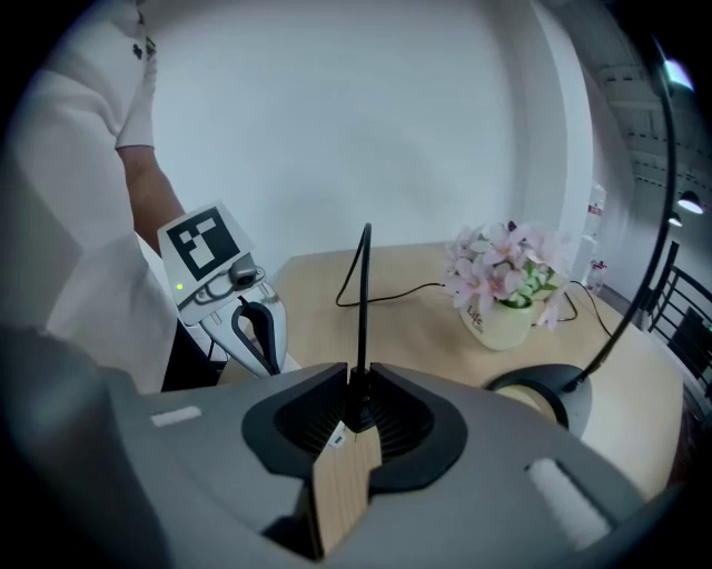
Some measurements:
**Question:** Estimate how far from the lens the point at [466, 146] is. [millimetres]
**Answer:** 502 millimetres

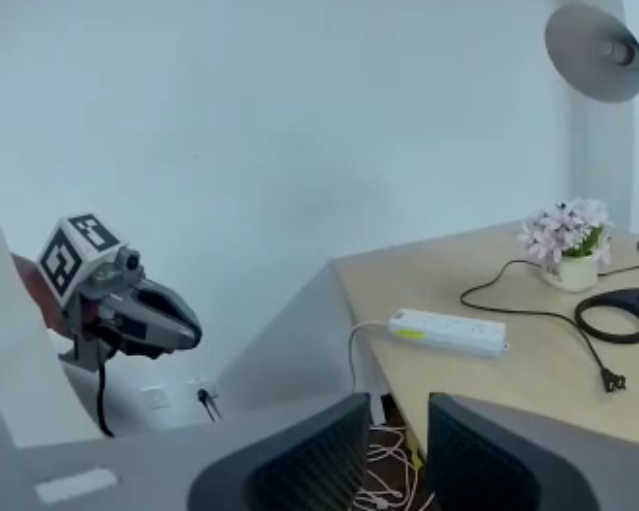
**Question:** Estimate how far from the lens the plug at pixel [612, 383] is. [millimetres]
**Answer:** 236 millimetres

